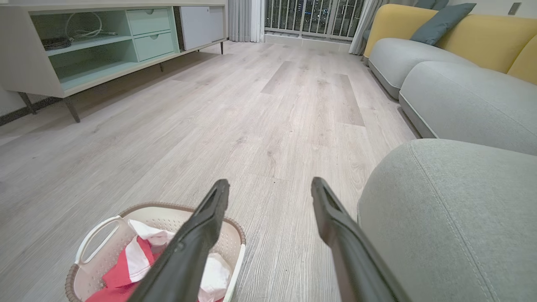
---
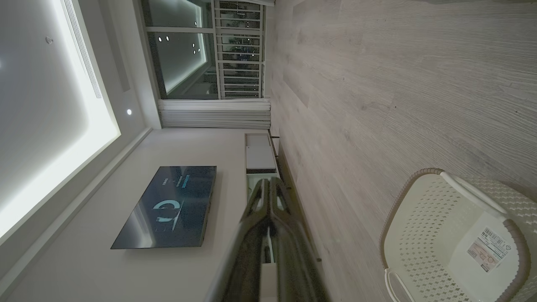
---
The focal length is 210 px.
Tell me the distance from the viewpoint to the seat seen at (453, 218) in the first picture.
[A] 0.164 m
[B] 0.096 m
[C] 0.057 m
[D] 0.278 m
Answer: [D]
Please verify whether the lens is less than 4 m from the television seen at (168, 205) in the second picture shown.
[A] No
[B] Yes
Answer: [B]
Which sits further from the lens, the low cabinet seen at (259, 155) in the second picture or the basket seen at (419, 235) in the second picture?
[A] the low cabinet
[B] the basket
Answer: [A]
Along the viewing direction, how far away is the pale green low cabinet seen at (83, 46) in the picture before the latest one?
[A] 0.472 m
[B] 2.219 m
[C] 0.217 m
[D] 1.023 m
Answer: [D]
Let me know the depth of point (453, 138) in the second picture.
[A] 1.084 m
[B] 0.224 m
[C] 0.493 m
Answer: [C]
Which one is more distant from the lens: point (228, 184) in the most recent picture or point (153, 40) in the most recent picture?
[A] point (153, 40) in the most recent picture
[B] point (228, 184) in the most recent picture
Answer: [A]
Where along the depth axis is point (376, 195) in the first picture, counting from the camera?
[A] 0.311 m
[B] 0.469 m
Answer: [B]
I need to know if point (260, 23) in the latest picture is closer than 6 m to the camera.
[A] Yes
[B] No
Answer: [A]
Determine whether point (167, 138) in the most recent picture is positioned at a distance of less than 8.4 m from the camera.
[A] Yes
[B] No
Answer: [A]
